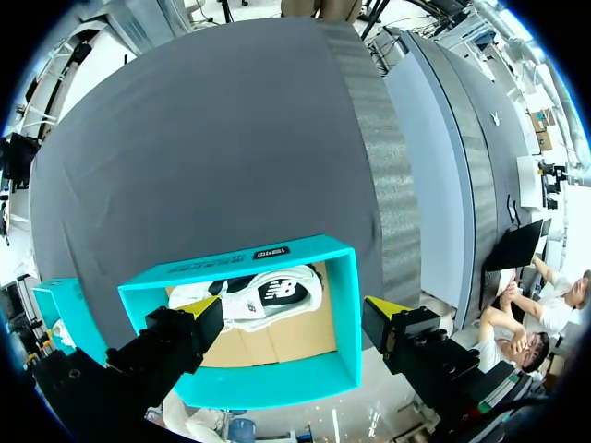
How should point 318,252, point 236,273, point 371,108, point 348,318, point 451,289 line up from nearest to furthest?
1. point 236,273
2. point 318,252
3. point 348,318
4. point 371,108
5. point 451,289

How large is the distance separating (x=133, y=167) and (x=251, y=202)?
0.993 feet

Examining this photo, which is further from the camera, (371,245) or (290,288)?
(371,245)

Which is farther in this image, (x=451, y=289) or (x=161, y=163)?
(x=451, y=289)

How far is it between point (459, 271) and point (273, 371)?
0.747 m

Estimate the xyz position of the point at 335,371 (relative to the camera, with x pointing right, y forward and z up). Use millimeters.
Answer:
(90, 330, -315)

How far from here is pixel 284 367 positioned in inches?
14.51

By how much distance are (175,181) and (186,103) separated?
0.597 feet

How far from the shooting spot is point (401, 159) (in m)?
0.393

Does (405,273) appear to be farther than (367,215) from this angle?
Yes

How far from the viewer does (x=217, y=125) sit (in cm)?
33.7

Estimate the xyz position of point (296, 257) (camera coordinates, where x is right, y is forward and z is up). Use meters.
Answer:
(0.004, 0.246, -0.040)

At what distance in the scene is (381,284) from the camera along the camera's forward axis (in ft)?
1.332

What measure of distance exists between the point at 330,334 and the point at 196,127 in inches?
21.30

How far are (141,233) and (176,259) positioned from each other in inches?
4.24

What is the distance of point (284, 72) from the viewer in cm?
34.3

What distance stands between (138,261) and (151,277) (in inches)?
5.83

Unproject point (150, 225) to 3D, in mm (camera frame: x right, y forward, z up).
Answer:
(-304, 335, 1)

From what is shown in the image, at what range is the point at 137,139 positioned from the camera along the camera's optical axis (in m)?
0.312

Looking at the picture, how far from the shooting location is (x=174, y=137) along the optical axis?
0.327 meters

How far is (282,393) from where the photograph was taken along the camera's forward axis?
0.287 m

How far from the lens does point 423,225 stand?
0.751 meters

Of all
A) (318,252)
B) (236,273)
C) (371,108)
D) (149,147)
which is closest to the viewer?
(236,273)
